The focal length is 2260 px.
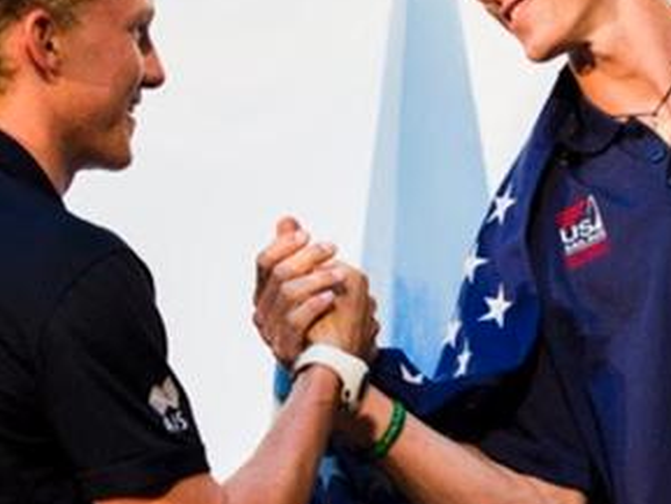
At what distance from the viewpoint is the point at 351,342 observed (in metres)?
2.14

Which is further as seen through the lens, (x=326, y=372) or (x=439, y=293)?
(x=439, y=293)

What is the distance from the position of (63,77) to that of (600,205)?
625 mm

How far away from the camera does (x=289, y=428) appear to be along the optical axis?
1.95m

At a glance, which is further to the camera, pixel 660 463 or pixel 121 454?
pixel 660 463

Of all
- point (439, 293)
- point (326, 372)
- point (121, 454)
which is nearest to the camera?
point (121, 454)

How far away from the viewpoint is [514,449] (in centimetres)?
232

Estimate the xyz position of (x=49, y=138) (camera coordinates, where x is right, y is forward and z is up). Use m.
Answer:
(-0.25, 1.95, 0.10)

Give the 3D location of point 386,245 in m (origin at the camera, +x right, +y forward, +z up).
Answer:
(0.08, 3.38, 0.01)

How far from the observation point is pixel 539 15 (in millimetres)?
2416

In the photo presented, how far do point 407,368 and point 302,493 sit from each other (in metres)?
0.49

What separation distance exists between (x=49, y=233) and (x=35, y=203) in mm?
63

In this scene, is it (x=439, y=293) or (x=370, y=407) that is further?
(x=439, y=293)

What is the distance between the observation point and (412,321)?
332 centimetres

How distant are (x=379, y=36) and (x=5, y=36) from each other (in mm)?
1553

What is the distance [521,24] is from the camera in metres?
2.43

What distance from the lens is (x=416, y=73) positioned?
134 inches

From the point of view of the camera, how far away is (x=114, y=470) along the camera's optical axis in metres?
1.74

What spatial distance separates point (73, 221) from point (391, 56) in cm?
166

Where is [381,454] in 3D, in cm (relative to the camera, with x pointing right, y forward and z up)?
(5, 221, -20)

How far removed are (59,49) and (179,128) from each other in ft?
5.39

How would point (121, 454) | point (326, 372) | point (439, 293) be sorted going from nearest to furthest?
point (121, 454)
point (326, 372)
point (439, 293)

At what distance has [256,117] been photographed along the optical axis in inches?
139
